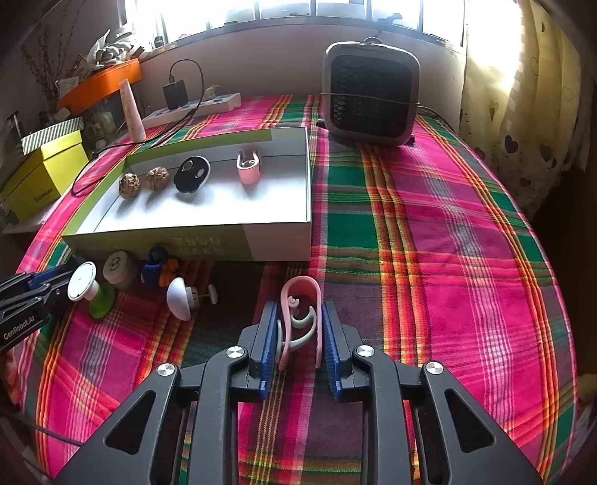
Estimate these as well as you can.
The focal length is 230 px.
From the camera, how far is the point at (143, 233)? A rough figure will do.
Roughly 5 inches.
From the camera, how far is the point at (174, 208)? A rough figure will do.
Roughly 8 inches.
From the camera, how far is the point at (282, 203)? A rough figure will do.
Roughly 7 inches.
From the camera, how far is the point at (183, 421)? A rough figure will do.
Roughly 2 inches.
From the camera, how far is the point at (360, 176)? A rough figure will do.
Roughly 8 inches.
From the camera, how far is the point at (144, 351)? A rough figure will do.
Roughly 4 inches.
